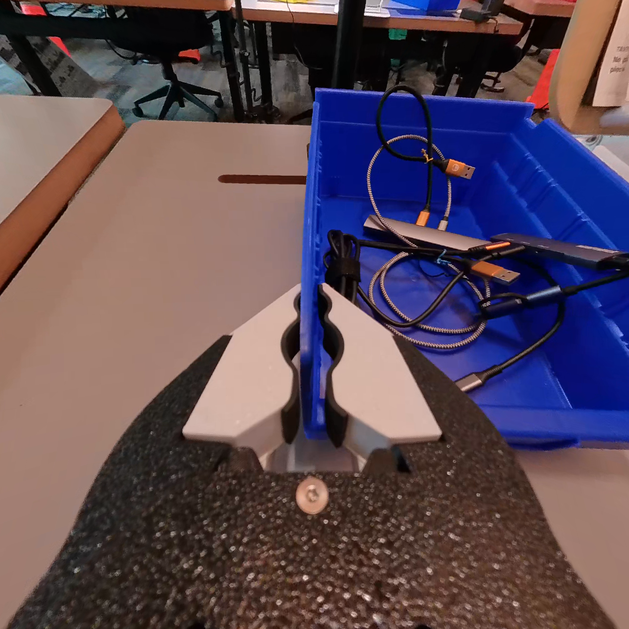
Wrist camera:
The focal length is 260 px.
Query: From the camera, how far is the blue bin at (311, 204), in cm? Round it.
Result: 15 centimeters
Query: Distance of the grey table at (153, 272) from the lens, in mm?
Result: 247 millimeters
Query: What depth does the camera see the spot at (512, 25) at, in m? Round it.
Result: 1.09 meters
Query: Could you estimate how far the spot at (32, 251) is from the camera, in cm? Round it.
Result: 26 centimeters
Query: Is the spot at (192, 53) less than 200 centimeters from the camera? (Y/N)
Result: N
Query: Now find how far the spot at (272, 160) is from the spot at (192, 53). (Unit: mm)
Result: 3321 millimeters
